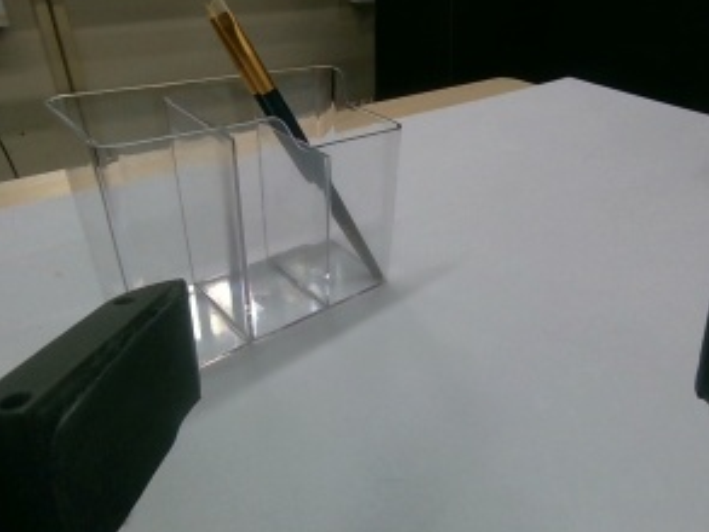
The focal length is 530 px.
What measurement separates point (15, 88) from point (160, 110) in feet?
4.234

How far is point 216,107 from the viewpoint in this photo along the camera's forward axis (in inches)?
9.31

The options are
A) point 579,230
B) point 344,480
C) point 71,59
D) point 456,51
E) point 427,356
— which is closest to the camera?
point 344,480

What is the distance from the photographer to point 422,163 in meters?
0.424

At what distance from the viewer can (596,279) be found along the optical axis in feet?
0.957

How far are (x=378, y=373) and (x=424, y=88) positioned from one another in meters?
1.537

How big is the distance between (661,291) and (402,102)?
0.426 meters

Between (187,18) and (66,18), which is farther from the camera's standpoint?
(187,18)

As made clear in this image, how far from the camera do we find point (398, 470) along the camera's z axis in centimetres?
18.7

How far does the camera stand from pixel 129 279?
0.190m

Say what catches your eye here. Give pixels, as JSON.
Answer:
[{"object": "clear organizer", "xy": [233, 216]}, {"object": "brush", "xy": [281, 107]}]

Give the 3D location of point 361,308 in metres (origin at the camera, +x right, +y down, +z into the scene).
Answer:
(0.004, 0.021, 0.264)

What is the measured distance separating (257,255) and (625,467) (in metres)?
0.164

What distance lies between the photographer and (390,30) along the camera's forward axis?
1491 mm

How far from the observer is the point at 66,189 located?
0.407m

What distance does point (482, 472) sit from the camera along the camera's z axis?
187 millimetres

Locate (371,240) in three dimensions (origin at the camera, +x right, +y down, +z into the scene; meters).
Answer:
(0.009, -0.012, 0.259)

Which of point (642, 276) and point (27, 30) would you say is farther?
point (27, 30)
